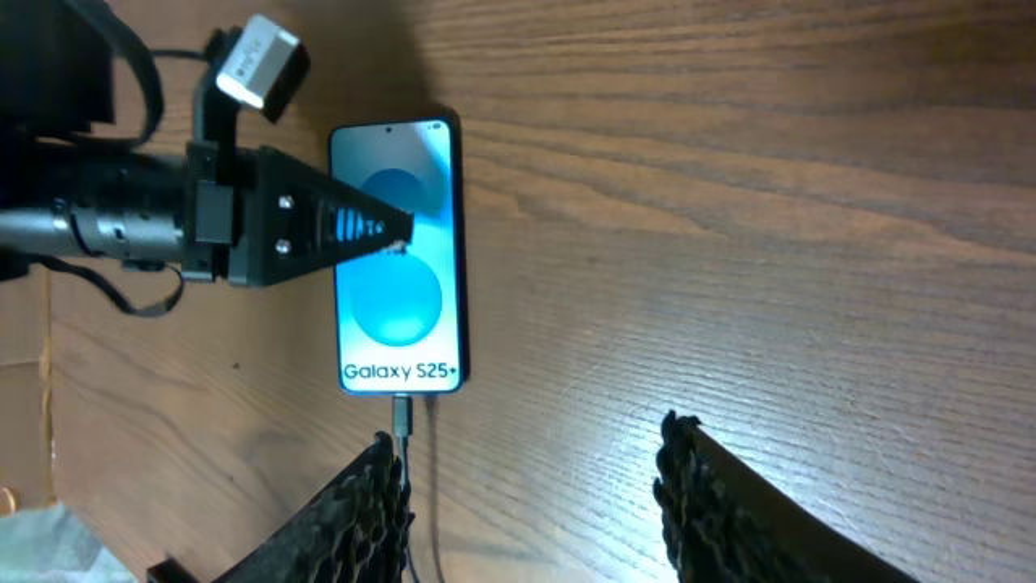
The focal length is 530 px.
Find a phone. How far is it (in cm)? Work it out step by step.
Location: (400, 292)
Edges: (393, 124), (406, 393)
Size in the image = sqrt((406 - 393)^2 + (393 - 124)^2) = 269 px
Real size ≈ 15.6 cm
Distance from the camera = focal length * real size / size in the image = 530 * 15.6 / 269 = 30.7 cm
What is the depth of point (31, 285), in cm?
70.1
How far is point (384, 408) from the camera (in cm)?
34.8
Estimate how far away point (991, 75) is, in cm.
17.4
